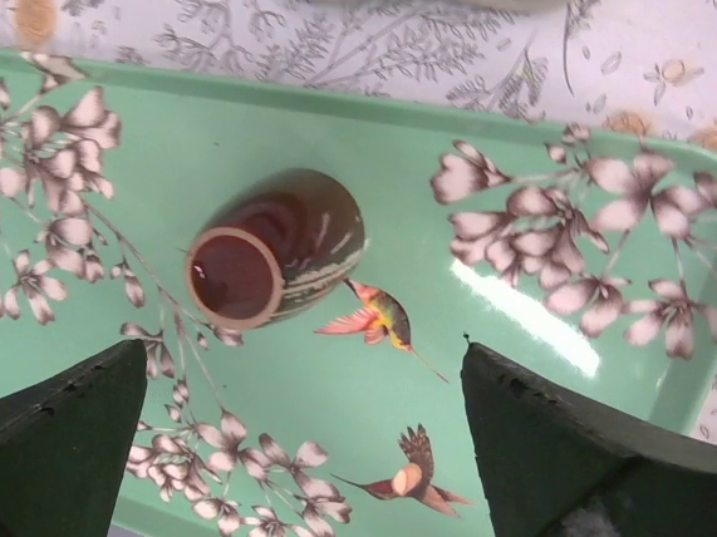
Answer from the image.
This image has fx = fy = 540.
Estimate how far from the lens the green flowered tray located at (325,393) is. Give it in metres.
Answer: 0.309 meters.
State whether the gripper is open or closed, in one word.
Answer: Open
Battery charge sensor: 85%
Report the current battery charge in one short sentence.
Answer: The battery charge is 85%.
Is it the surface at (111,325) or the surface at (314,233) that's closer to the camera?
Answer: The surface at (314,233).
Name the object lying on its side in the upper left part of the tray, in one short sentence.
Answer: It is a dark brown glazed cup.
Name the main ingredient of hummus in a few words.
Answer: Cooked chickpeas
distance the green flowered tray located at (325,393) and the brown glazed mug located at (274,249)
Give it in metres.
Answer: 0.136 meters.
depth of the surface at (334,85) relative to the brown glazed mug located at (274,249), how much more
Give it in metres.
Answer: 0.066 meters.
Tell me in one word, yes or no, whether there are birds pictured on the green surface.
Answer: Yes
